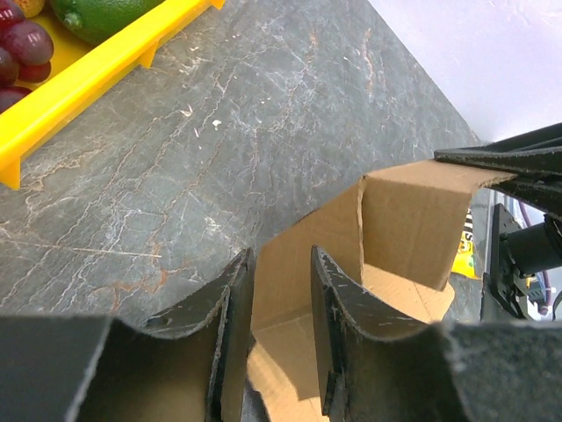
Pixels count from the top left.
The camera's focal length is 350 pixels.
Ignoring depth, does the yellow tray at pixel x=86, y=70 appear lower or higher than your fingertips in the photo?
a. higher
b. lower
a. higher

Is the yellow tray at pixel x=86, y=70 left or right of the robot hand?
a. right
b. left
b. left

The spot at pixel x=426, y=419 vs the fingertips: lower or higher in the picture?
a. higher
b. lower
b. lower

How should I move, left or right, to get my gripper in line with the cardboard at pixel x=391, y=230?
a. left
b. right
b. right

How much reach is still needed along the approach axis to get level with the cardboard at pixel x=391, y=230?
8mm

